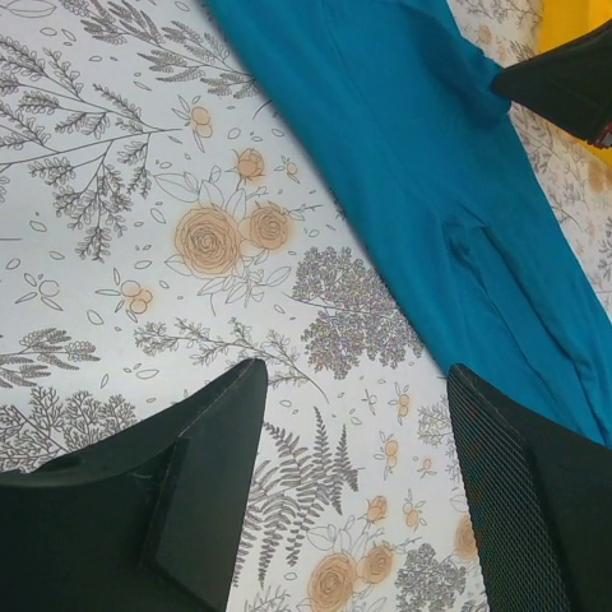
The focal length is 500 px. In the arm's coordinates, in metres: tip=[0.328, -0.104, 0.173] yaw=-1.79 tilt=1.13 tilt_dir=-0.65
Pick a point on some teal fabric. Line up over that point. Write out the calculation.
Teal fabric: at (376, 82)
Going straight down, the gripper lands at: (163, 362)
Error right in the picture ≈ 0.135 m
Error up in the picture ≈ 0.199 m
Picture right, in the arm's axes = (cos(yaw), sin(yaw)) = (cos(-1.79), sin(-1.79)) = (-0.217, -0.976)
Picture up, in the arm's axes = (-sin(yaw), cos(yaw)) = (0.976, -0.217)
Move = error right × picture right + error up × picture up = 0.135 × (-0.217, -0.976) + 0.199 × (0.976, -0.217) = (0.165, -0.175) m
New position = tip + move = (0.328, -0.104) + (0.165, -0.175) = (0.493, -0.279) m
Length of the move = √(0.165² + (-0.175)²) = 0.241 m
Already lined up (within 0.02 m)? 0.241 ≥ 0.02, so no
